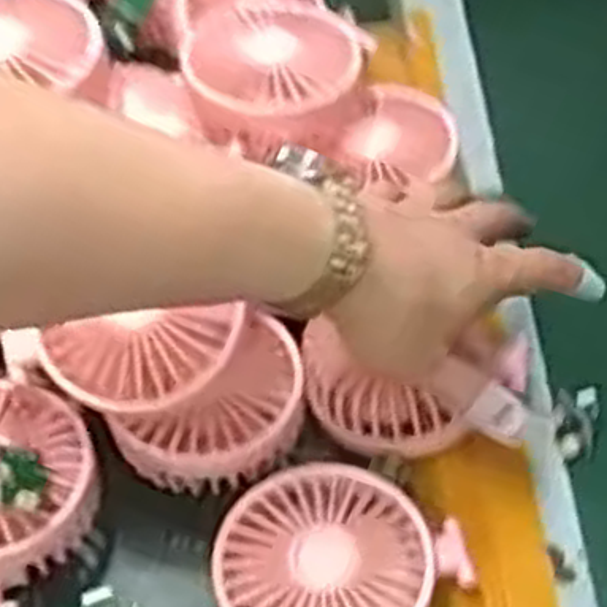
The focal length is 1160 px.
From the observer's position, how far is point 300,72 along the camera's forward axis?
574 millimetres

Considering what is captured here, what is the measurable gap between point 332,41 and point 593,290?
0.597 ft

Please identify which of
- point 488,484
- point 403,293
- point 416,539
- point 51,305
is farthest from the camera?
point 488,484

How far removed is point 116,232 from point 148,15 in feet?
1.201

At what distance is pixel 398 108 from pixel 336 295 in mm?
232

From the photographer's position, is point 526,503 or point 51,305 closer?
point 51,305

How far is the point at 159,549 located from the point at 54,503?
5.9 cm

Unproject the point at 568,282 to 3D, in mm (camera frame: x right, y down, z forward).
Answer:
(117, -9, 511)

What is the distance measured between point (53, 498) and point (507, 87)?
48.6cm

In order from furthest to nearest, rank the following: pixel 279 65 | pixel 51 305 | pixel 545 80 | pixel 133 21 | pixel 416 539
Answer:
pixel 545 80
pixel 133 21
pixel 279 65
pixel 416 539
pixel 51 305

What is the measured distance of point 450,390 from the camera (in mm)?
470

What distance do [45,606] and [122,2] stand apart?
14.03 inches

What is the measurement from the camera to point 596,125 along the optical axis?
82.9 centimetres

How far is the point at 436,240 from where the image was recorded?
457mm

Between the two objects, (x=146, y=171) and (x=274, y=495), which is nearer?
(x=146, y=171)

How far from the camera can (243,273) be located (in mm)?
389

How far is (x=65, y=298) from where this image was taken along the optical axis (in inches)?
14.10

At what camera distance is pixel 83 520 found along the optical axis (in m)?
0.515

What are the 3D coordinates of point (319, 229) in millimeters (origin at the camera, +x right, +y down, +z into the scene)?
(6, -25, 397)

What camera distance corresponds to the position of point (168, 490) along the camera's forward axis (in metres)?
0.522

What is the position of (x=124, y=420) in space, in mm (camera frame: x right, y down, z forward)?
(-76, 50, 502)

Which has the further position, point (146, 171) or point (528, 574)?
point (528, 574)

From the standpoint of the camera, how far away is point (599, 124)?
829mm
